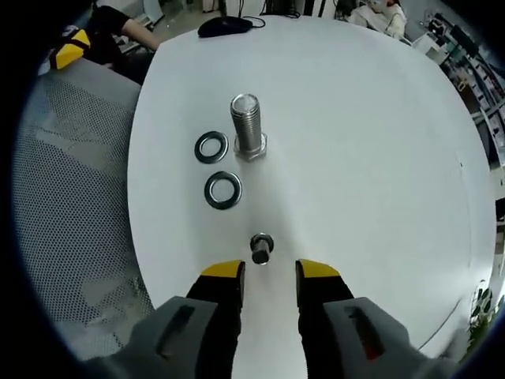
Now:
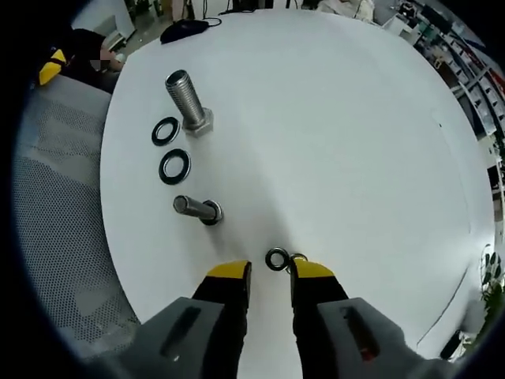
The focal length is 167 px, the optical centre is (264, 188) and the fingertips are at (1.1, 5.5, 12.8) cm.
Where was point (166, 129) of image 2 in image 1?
[213, 146]
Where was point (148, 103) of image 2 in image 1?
[182, 103]
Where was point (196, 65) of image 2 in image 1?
[238, 69]
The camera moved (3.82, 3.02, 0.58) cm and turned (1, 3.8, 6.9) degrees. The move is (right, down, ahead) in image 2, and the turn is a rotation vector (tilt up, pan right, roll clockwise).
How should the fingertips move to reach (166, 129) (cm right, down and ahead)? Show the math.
Match in image 1: (213, 146)
Lens distortion: too large to triangulate
Estimated depth ≈ 15.0 cm
Right of the camera ≈ -10.6 cm
Down from the camera ≈ -6.3 cm
From the fingertips = (right, down, depth) − fingertips = (-10.6, -6.3, 15.0) − (1.1, 5.5, 12.8) = (-11.7, -11.8, 2.2) cm
Between the fingers? no
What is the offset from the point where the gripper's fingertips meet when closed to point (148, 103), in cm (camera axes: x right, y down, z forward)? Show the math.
Match in image 1: (182, 103)
Lens distortion: too large to triangulate
Estimated depth ≈ 16.1 cm
Right of the camera ≈ -15.5 cm
Down from the camera ≈ -11.4 cm
From the fingertips = (right, down, depth) − fingertips = (-15.5, -11.4, 16.1) − (1.1, 5.5, 12.8) = (-16.6, -16.9, 3.3) cm
Between the fingers? no
